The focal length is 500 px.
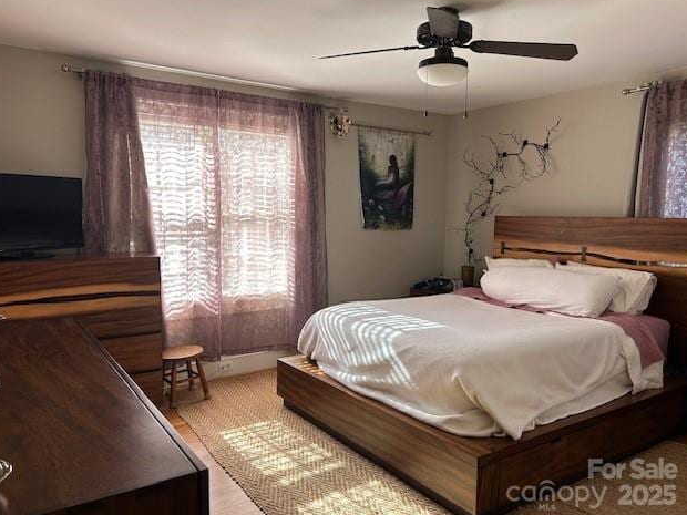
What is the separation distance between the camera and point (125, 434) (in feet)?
3.39

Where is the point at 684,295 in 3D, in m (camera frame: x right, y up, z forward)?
(2.26, -0.25, 3.29)

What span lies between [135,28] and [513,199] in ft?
11.0

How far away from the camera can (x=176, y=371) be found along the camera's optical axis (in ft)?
11.7

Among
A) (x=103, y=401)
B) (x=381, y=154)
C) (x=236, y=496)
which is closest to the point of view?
(x=103, y=401)

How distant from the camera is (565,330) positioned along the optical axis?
2719mm

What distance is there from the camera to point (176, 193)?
147 inches

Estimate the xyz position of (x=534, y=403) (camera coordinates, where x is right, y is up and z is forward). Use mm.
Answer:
(901, -689, 2349)

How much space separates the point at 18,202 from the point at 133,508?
2859 mm

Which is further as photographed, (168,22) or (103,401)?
(168,22)

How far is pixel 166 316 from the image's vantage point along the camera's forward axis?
148 inches

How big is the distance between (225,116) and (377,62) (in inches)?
50.1

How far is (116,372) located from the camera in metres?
1.45

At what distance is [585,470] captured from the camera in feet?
8.39

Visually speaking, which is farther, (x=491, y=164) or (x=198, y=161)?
(x=491, y=164)

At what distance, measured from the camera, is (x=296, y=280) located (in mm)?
4297

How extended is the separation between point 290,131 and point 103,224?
5.43 ft

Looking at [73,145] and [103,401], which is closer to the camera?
[103,401]

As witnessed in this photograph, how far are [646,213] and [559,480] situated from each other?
213cm

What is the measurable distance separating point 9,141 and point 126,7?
1.36 m

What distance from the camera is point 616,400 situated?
274 centimetres

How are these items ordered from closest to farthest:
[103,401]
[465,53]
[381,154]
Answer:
[103,401]
[465,53]
[381,154]

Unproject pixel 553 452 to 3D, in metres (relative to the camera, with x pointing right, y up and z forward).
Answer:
(1.00, -0.92, 2.36)
